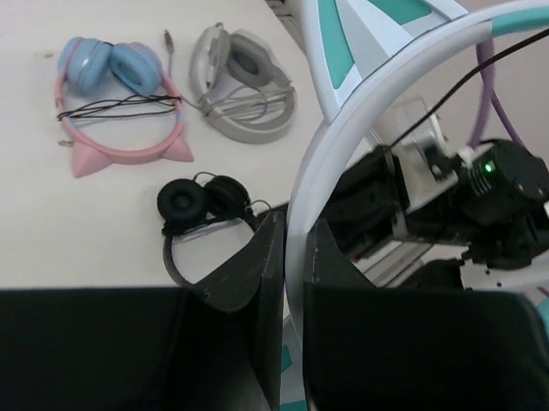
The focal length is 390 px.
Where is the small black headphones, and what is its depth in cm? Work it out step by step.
Position in the image: (187, 202)
Opposite edges: (163, 250), (238, 182)
Apparent size = √((238 − 163)² + (250 − 182)²) = 101 px
True size ≈ 13.8 cm
Depth = focal length × true size / apparent size = 390 × 13.8 / 101 = 53.3 cm
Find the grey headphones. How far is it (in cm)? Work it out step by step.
Position in the image: (258, 118)
Opposite edges: (189, 71), (294, 101)
Apparent size = √((294 − 189)² + (101 − 71)²) = 109 px
True size ≈ 20.3 cm
Depth = focal length × true size / apparent size = 390 × 20.3 / 109 = 72.6 cm
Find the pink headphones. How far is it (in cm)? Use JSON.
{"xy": [85, 60], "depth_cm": 53.9}
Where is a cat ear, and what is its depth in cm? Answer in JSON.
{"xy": [88, 160], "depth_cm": 52.6}
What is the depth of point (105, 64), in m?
0.567
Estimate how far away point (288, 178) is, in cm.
70.6
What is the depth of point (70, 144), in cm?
54.0
